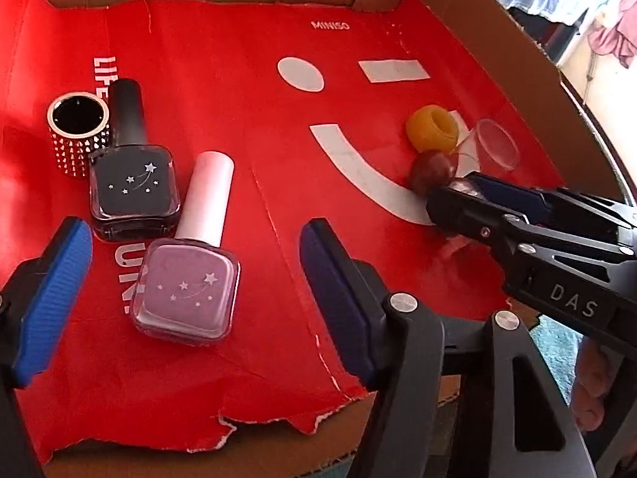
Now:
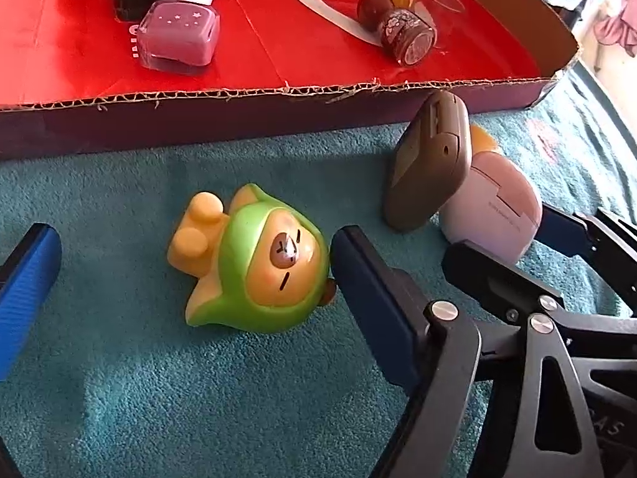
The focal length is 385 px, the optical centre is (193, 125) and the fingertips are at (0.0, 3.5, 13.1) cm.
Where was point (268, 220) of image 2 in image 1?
out of view
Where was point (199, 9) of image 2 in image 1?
[212, 260]
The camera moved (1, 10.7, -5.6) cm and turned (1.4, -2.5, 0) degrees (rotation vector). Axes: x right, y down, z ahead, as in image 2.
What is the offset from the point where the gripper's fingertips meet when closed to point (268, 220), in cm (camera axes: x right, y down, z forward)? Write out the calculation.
Same point in image 1: out of view, so can't triangulate
Estimated depth ≈ 10.1 cm
Right of the camera = (x − centre x) × depth / focal length = (268 − 193) × 10.1 / 385 = 2.0 cm
Down from the camera = (y − centre y) × depth / focal length = (220 − 125) × 10.1 / 385 = 2.5 cm
Offset = (right, down, depth) − fingertips = (2.0, 2.5, 10.1) − (0.0, 3.5, 13.1) = (2.0, -1.0, -3.0) cm
Between the fingers? maybe
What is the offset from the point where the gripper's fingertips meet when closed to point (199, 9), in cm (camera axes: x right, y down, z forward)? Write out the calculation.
Same point in image 1: (212, 260)
Lens distortion: small
With the camera's turn undone = (212, 260) rotated by (-1.4, 2.5, 0) degrees = (229, 271)
Disparity in y = 271 − 9 = 262 px
Pixels from centre = 271 − 125 = 146 px
Depth = (focal length × move down − pixels from centre × move ahead) / disparity = (385 × 10.7 − 146 × (-5.6)) / 262 = (4119.5 − (-817.6)) / 262 = 4937.1 / 262 = 18.8 cm
Right of the camera ≈ 0.3 cm
Down from the camera ≈ -5.9 cm
Offset = (right, down, depth) − fingertips = (0.3, -5.9, 18.8) − (0.0, 3.5, 13.1) = (0.3, -9.4, 5.7) cm
Between the fingers? no
